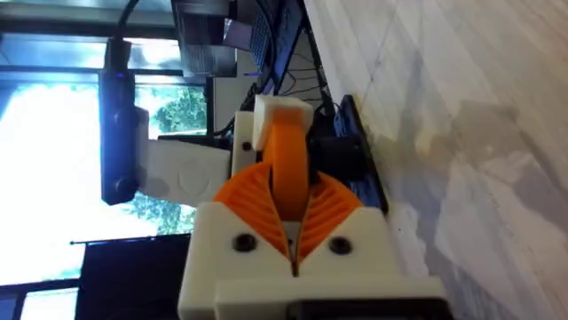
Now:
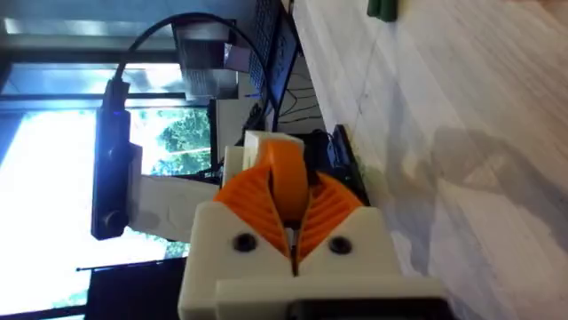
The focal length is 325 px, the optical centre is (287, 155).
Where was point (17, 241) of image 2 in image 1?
[10, 214]
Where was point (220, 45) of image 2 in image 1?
[220, 21]
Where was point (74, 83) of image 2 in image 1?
[67, 56]
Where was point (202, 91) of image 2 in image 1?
[200, 68]
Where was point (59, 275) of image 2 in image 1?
[53, 249]
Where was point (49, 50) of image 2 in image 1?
[41, 20]
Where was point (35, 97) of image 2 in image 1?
[27, 69]
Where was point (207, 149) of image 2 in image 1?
[202, 131]
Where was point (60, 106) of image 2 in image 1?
[53, 79]
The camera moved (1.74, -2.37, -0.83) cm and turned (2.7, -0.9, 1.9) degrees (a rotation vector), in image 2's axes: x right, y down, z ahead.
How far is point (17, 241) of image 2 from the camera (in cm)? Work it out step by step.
Match in image 1: (10, 214)
Lens distortion: small
With the camera's turn undone = (10, 214) rotated by (-2.7, 0.9, -1.9) degrees = (18, 238)
Shift in y = 238 - 241 = -3 px, too small to triangulate
Depth ≈ 251.9 cm
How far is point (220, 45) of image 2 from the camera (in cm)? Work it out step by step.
Match in image 1: (220, 21)
Lens distortion: small
With the camera's turn undone = (220, 21) rotated by (-2.7, 0.9, -1.9) degrees = (222, 41)
Shift in y = 41 - 45 = -4 px, too small to triangulate
Depth ≈ 188.2 cm
